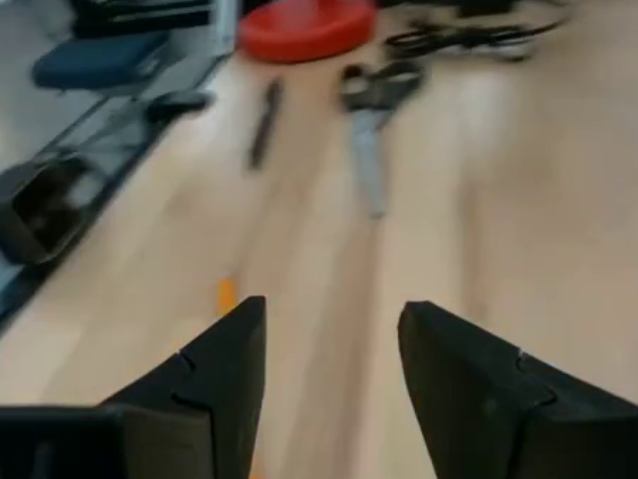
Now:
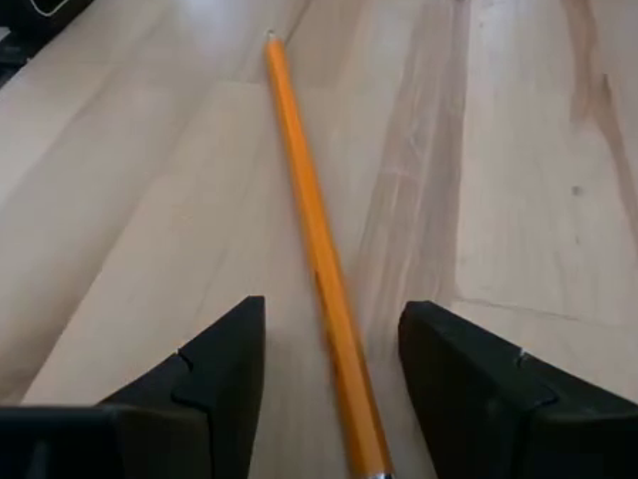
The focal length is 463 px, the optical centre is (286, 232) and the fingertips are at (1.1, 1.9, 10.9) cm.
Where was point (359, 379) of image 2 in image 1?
out of view
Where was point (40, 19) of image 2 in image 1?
[43, 263]
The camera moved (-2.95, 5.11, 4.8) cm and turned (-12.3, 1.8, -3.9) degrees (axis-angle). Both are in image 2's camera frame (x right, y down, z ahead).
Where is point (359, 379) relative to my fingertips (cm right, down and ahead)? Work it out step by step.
Same point in image 1: out of view, so can't triangulate
Depth ~ 10.1 cm
Right of the camera = (x - centre x) * depth / focal length = (359 - 286) * 10.1 / 463 = 1.6 cm
Down from the camera = (y - centre y) * depth / focal length = (379 - 232) * 10.1 / 463 = 3.2 cm
From the fingertips = (right, down, depth) - fingertips = (1.6, 3.2, 10.1) - (1.1, 1.9, 10.9) = (0.5, 1.3, -0.8) cm
Between the fingers? yes
